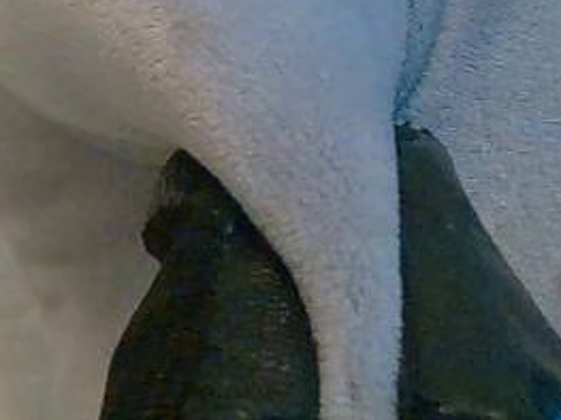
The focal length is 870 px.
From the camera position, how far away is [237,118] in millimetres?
65

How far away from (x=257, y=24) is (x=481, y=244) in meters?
0.024

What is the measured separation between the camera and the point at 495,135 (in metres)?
0.100

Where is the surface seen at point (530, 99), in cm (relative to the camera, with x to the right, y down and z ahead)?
(2.9, -1.3, 10.1)

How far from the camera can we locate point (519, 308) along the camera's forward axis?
0.065m

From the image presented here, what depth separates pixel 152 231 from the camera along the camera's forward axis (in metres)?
0.071

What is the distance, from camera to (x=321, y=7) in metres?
0.074

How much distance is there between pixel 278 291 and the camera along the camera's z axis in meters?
0.064

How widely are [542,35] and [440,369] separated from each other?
58mm

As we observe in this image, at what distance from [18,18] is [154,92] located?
2.3 cm

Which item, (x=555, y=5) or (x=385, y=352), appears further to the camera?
(x=555, y=5)

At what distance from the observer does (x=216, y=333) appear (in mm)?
61

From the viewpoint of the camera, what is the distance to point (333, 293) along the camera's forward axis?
6.4 cm

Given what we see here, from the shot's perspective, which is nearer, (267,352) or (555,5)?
(267,352)

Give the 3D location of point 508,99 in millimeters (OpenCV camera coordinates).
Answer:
(26, -13, 101)

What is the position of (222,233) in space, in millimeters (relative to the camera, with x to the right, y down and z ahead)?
(-4, 2, 65)

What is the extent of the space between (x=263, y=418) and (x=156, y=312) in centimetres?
1.2

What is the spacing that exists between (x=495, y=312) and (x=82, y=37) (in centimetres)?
4.0

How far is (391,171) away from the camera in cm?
6.9
